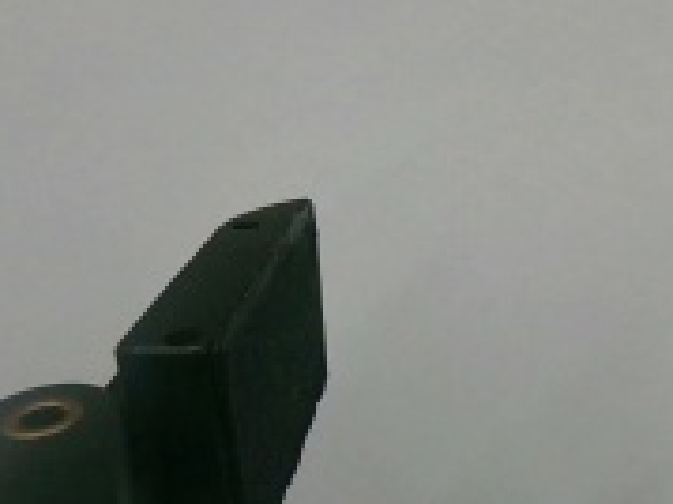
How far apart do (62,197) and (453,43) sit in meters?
0.119

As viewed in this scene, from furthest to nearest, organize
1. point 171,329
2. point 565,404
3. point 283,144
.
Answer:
point 283,144 > point 565,404 > point 171,329

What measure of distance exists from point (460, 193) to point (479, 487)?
0.081 metres

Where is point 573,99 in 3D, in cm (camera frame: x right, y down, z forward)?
(6.8, -4.4, 23.0)

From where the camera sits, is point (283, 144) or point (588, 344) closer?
point (588, 344)

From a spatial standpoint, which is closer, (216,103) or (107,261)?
(107,261)

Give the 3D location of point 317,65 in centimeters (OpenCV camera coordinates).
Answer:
(-0.4, -5.6, 25.3)

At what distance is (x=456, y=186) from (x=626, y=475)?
0.089 metres

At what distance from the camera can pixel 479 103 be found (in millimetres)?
234

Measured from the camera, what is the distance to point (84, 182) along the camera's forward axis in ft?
0.769

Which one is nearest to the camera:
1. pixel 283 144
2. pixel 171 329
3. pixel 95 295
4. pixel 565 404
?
pixel 171 329

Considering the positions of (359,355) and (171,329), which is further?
(359,355)

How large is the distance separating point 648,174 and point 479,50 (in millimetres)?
69

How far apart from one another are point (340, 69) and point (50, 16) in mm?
98

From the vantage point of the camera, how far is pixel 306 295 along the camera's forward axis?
4.09 inches

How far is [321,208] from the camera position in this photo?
217 mm

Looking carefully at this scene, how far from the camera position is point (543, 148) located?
22.0 centimetres

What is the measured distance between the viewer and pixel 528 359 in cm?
18.0

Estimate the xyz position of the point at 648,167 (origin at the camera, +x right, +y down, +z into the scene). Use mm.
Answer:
(84, -23, 210)

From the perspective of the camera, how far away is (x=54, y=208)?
0.230m

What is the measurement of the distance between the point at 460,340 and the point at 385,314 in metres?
0.019

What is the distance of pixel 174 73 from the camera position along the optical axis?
0.259 m

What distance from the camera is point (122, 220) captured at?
0.735 ft
